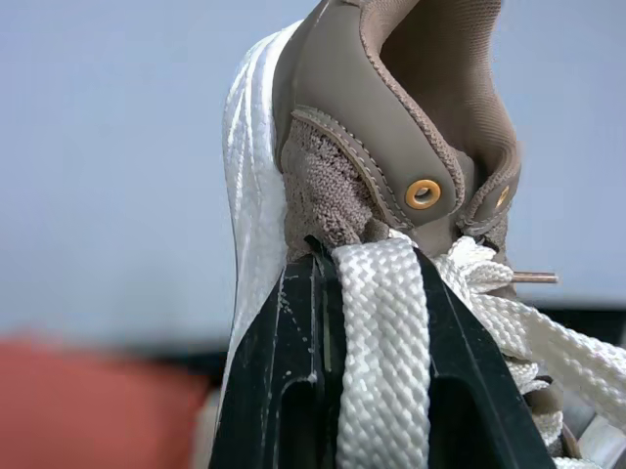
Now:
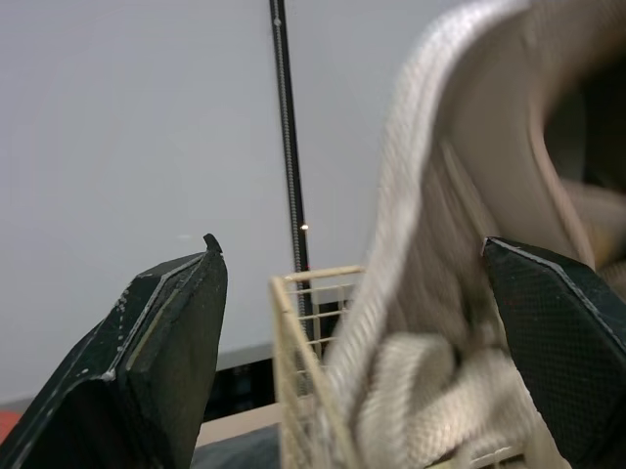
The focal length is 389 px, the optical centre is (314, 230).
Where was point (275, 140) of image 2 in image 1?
hidden
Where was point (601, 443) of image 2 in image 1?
on the gripper
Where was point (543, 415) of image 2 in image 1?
on the gripper
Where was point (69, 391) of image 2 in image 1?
on the gripper
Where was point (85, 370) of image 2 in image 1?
on the gripper
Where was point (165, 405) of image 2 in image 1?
on the gripper
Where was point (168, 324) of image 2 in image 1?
on the gripper
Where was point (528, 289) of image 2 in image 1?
on the gripper
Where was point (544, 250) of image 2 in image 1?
on the gripper
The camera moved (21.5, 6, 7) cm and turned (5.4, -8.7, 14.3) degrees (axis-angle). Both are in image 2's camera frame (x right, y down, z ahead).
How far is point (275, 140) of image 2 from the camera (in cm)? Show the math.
Match in image 1: hidden, so can't triangulate
Depth by eye ~ 63.7 cm
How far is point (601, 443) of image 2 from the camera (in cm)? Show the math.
Match in image 1: it moves with the camera, so can't triangulate
Depth by eye ~ 6.3 cm
